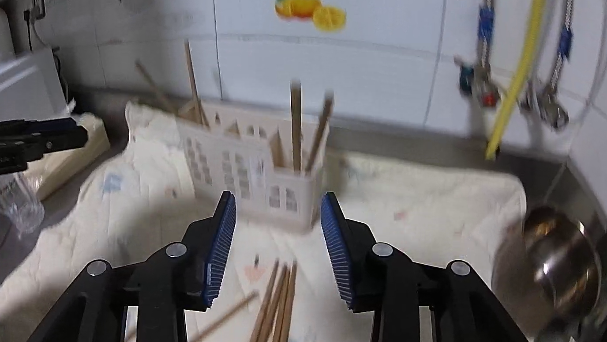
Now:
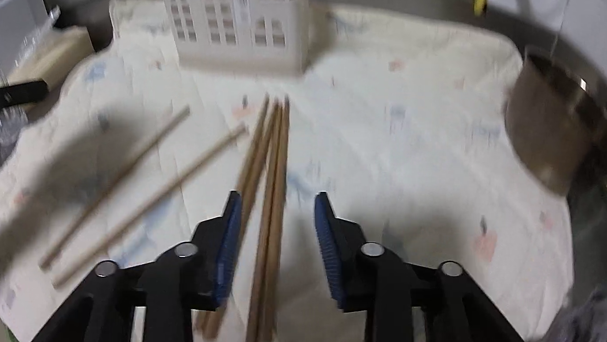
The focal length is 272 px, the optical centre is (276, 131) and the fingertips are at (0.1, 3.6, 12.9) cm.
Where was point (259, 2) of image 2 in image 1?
[275, 175]
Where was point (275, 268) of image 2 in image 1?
out of view
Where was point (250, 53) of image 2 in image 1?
[264, 209]
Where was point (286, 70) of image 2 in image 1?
[297, 228]
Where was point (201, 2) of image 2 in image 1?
[218, 159]
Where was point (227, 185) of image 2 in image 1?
out of view
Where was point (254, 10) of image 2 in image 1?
[270, 179]
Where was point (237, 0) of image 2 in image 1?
[254, 169]
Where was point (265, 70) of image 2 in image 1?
[277, 225]
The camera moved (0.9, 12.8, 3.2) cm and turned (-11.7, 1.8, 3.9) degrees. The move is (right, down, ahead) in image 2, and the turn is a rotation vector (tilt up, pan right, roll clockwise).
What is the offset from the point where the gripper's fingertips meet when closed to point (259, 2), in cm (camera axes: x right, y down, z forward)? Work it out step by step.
In image 1: (275, 175)
Lens distortion: too large to triangulate
Depth ≈ 27.6 cm
Right of the camera ≈ -1.8 cm
Down from the camera ≈ -14.1 cm
Offset = (right, down, depth) - fingertips = (-1.8, -14.1, 27.6) - (0.1, 3.6, 12.9) = (-1.9, -17.7, 14.7) cm
Between the fingers? no
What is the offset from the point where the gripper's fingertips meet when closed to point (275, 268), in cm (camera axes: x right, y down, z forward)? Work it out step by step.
In image 1: out of view, so can't triangulate
Depth ≈ 16.5 cm
Right of the camera ≈ -0.1 cm
Down from the camera ≈ 9.1 cm
Offset = (right, down, depth) - fingertips = (-0.1, 9.1, 16.5) - (0.1, 3.6, 12.9) = (-0.2, 5.5, 3.6) cm
Between the fingers? no
